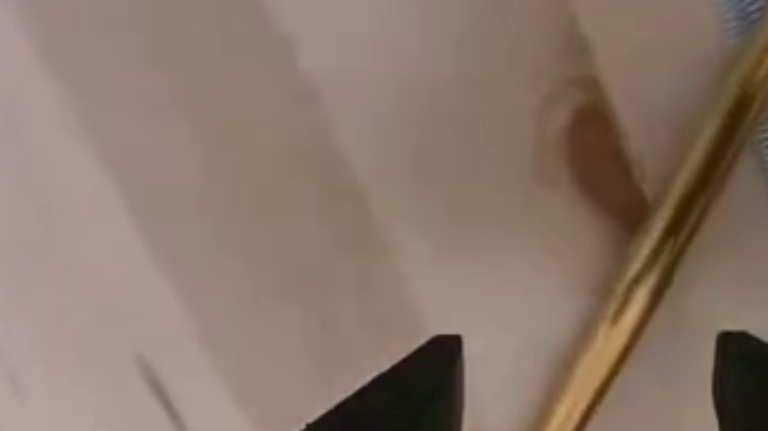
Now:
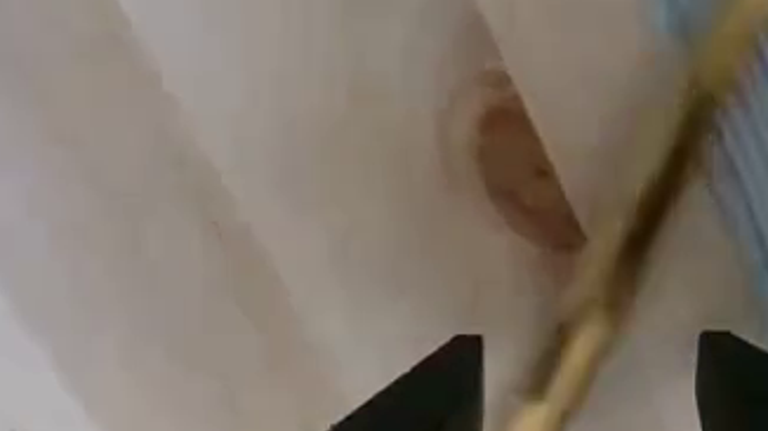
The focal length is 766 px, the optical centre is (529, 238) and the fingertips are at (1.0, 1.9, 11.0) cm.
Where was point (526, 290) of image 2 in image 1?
[596, 260]
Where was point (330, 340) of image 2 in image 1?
[424, 299]
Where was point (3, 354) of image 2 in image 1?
[143, 294]
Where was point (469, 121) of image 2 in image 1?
[563, 115]
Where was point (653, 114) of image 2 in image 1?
[714, 113]
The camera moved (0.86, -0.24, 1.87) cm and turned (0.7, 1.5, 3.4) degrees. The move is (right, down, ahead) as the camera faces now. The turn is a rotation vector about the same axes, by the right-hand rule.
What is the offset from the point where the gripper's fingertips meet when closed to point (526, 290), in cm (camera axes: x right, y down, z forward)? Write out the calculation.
In image 1: (596, 260)
Lens distortion: small
Corrected for the turn = (596, 260) rotated by (-0.7, -1.5, -3.4) degrees = (577, 266)
Disparity in x = 577 - 526 = 51 px
Pixels from centre = 577 - 529 = 48 px
Depth = (focal length * move right - pixels from centre * move ahead) / disparity = (766 * 0.86 - 48 * 1.87) / 51 = (658.76 - 89.76) / 51 = 569 / 51 = 11.2 cm
Right of the camera = (x - centre x) * depth / focal length = (526 - 529) * 11.2 / 766 = 0.0 cm
Down from the camera = (y - centre y) * depth / focal length = (290 - 238) * 11.2 / 766 = 0.8 cm
Offset = (right, down, depth) - fingertips = (0.0, 0.8, 11.2) - (1.0, 1.9, 11.0) = (-1.0, -1.1, 0.2) cm
Would the fingertips close on that exact spot? maybe
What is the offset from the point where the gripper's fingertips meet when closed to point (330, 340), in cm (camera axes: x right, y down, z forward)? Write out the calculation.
In image 1: (424, 299)
Lens distortion: small
Corrected for the turn = (424, 299) rotated by (-0.7, -1.5, -3.4) degrees = (407, 315)
Disparity in x = 407 - 330 = 77 px
Pixels from centre = 407 - 529 = -122 px
Depth = (focal length * move right - pixels from centre * move ahead) / disparity = (766 * 0.86 - (-122) * 1.87) / 77 = (658.76 - (-228.14)) / 77 = 886.9 / 77 = 11.5 cm
Right of the camera = (x - centre x) * depth / focal length = (330 - 529) * 11.5 / 766 = -3.0 cm
Down from the camera = (y - centre y) * depth / focal length = (340 - 238) * 11.5 / 766 = 1.5 cm
Offset = (right, down, depth) - fingertips = (-3.0, 1.5, 11.5) - (1.0, 1.9, 11.0) = (-4.0, -0.4, 0.5) cm
Would the fingertips close on that exact spot? maybe
